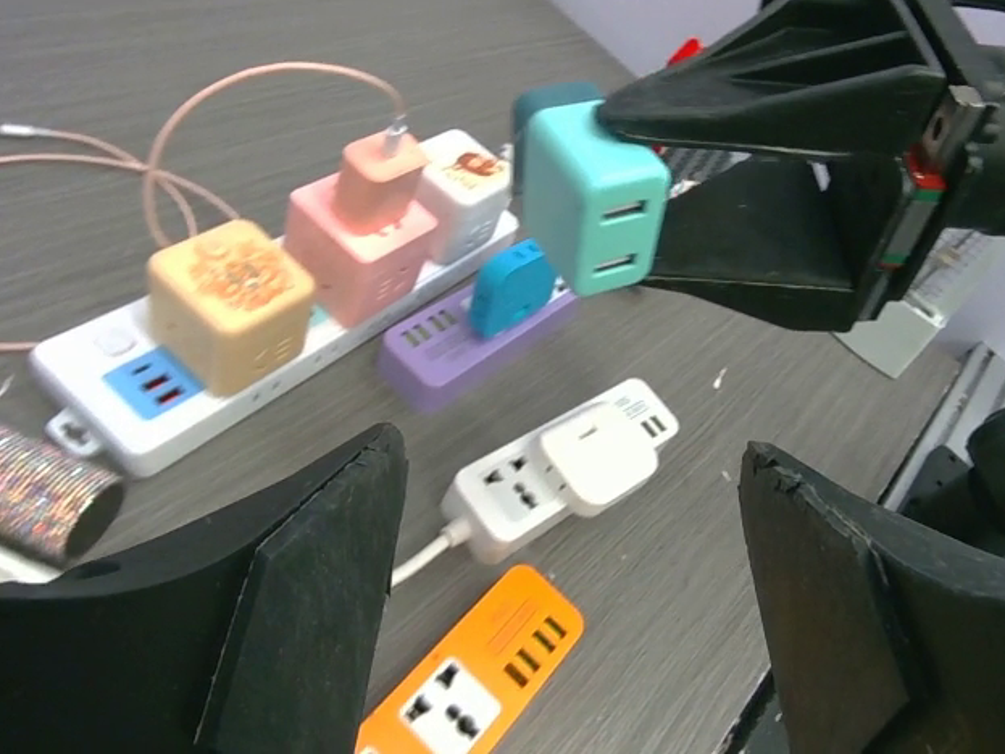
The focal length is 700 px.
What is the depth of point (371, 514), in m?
0.124
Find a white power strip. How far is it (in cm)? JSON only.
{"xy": [81, 357], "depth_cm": 33.3}
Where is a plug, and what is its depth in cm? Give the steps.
Location: (599, 181)
Opposite edges: (589, 103), (603, 291)
Apparent size = sqrt((603 - 589)^2 + (291 - 103)^2) = 189 px
Physical size ≈ 4.9 cm
Depth = focal length * physical size / apparent size = 700 * 4.9 / 189 = 18.1 cm
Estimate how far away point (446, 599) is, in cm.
36.4
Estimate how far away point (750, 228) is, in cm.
22.1
